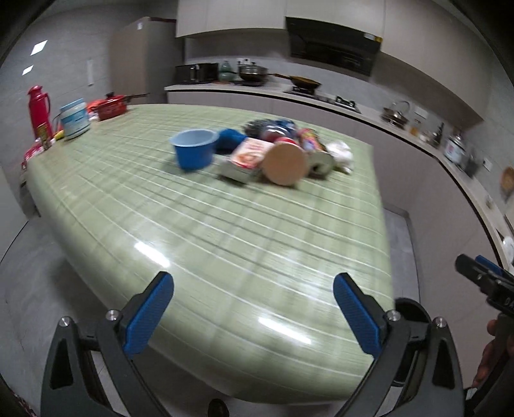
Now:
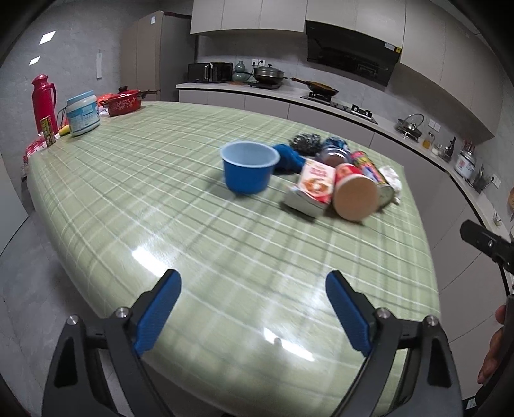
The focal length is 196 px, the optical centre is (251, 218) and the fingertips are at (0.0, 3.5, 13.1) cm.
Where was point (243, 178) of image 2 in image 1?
[186, 157]
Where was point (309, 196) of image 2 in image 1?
[236, 164]
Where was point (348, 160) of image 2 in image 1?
[286, 135]
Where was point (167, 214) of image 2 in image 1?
[129, 188]
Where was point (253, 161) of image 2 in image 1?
[193, 142]
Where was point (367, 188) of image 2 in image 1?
[292, 153]
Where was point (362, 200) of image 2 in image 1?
[289, 165]
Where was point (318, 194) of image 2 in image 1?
[248, 163]
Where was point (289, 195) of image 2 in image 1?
[222, 166]
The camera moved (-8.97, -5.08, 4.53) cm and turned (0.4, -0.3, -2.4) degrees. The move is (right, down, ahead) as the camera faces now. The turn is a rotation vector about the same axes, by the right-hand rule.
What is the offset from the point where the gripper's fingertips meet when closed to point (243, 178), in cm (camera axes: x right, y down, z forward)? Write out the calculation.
Match in image 1: (186, 157)
Lens distortion: too large to triangulate
Depth by eye: about 25.6 cm
Right of the camera = (x - centre x) * depth / focal length = (243 - 251) * 25.6 / 196 = -1.0 cm
Down from the camera = (y - centre y) * depth / focal length = (178 - 218) * 25.6 / 196 = -5.2 cm
From the fingertips = (right, down, depth) - fingertips = (-1.0, -5.2, 25.6) - (0.0, 3.5, 13.1) = (-1.0, -8.7, 12.5) cm
Would the fingertips close on that exact spot? no
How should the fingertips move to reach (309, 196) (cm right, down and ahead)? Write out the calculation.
Match in image 1: (236, 164)
Lens distortion: small
Without the rotation = (236, 164) rotated by (-0.4, 0.3, 2.4) degrees = (239, 165)
Disparity in x = 239 - 309 = -70 px
Pixels from centre = 239 - 251 = -12 px
Depth = (focal length * move right - pixels from centre * move ahead) / disparity = (196 * (-8.97) - (-12) * 4.53) / (-70) = (-1758.12 - (-54.36)) / (-70) = -1703.76 / (-70) = 24.3 cm
Right of the camera: about 7.5 cm
Down from the camera: about -2.8 cm
From the fingertips = (right, down, depth) - fingertips = (7.5, -2.8, 24.3) - (0.0, 3.5, 13.1) = (7.5, -6.3, 11.2) cm
Would the fingertips close on that exact spot? no
